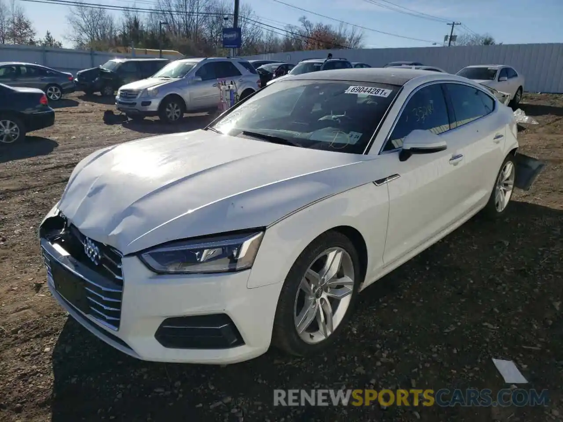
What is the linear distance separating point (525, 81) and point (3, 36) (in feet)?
228

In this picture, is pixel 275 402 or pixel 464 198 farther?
pixel 464 198

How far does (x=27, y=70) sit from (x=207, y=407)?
16887 mm

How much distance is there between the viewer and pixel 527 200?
555 cm

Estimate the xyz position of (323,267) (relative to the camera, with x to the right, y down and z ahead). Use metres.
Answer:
(0.25, 0.33, 2.54)

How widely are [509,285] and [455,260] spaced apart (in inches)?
20.5

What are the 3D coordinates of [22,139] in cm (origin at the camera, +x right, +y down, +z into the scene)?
(-527, -146, 870)

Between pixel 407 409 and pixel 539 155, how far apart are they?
7787 mm

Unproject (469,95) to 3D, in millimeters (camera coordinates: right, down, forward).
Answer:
(1818, -1117, 4141)

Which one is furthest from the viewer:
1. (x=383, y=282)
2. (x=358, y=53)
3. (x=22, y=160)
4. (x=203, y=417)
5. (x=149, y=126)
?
(x=358, y=53)

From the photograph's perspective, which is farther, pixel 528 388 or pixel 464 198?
pixel 464 198

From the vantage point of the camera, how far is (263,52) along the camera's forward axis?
66.4 metres

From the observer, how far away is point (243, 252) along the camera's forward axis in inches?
80.5

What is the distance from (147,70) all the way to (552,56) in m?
19.6

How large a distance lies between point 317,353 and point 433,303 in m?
1.11

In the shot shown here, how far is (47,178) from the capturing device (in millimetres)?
6273

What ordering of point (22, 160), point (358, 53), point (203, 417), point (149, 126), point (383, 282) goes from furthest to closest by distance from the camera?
point (358, 53)
point (149, 126)
point (22, 160)
point (383, 282)
point (203, 417)

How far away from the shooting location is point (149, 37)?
53.2 meters

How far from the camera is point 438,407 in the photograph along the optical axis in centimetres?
228

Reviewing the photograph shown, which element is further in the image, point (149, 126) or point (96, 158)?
point (149, 126)

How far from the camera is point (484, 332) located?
2885 millimetres

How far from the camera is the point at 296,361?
2570 millimetres

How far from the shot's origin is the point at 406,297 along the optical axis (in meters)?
3.27
